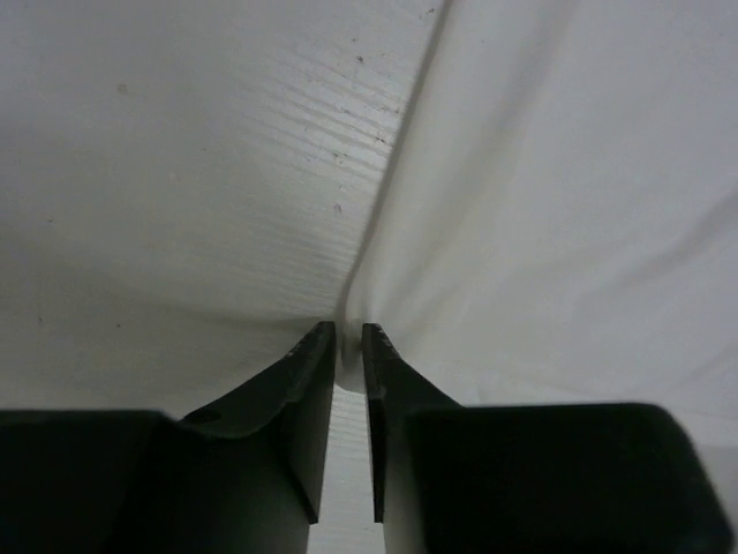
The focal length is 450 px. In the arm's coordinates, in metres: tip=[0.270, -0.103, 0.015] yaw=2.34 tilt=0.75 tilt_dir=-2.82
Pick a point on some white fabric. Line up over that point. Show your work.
White fabric: at (549, 260)
Going straight down, the gripper lands at: (338, 327)
Offset right in the picture ≈ 0.088 m
Offset up in the picture ≈ 0.018 m
Picture right, in the arm's axes = (cos(yaw), sin(yaw)) = (cos(2.34), sin(2.34)) = (-0.696, 0.718)
Picture up, in the arm's axes = (-sin(yaw), cos(yaw)) = (-0.718, -0.696)
Move = offset right × picture right + offset up × picture up = 0.088 × (-0.696, 0.718) + 0.018 × (-0.718, -0.696) = (-0.074, 0.051) m
Target = tip + move = (0.270, -0.103) + (-0.074, 0.051) = (0.196, -0.052) m
Distance to move = √((-0.074)² + 0.051²) = 0.090 m
Already lined up (within 0.02 m)? 0.090 ≥ 0.02, so no
